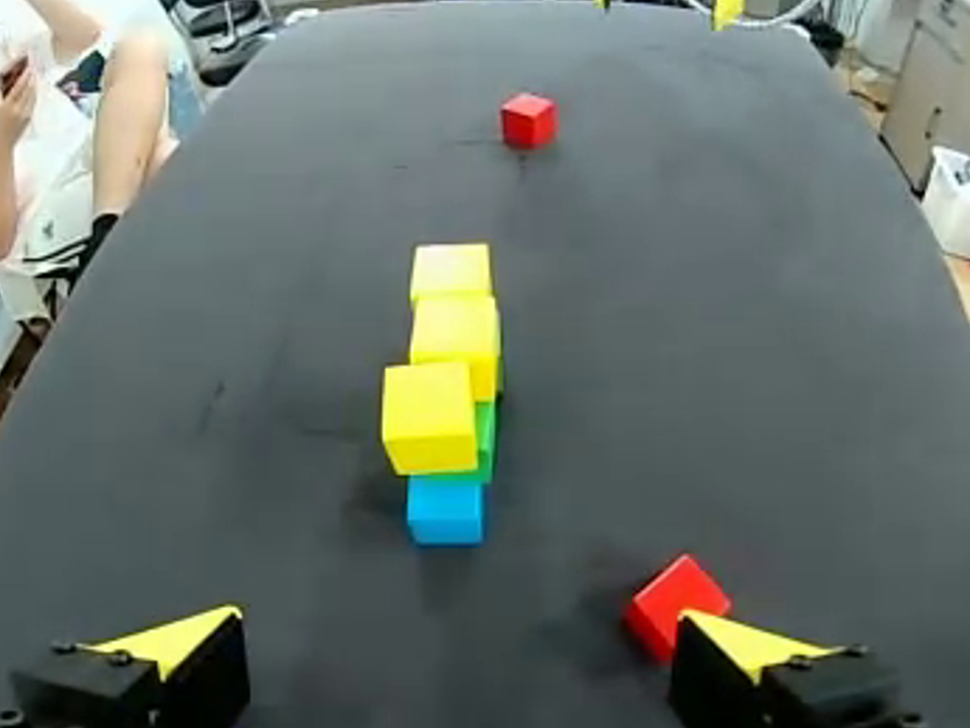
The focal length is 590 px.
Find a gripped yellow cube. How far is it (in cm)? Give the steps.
Pixel: (445, 271)
Edges: (410, 274), (486, 270)
Span in the image = √((486 - 410)² + (274 - 270)²) = 76 px
True span ≈ 3.1 cm
Depth = focal length · true span / span in the image = 590 · 3.1 / 76 = 24.1 cm
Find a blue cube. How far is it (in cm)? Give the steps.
Pixel: (445, 504)
Edges: (406, 508), (482, 508)
Span in the image = 482 - 406 = 76 px
True span ≈ 3.2 cm
Depth = focal length · true span / span in the image = 590 · 3.2 / 76 = 24.8 cm
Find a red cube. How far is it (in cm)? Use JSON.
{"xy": [684, 586], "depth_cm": 21.8}
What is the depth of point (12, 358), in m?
1.39
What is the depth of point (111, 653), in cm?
7.4
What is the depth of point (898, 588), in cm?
22.5
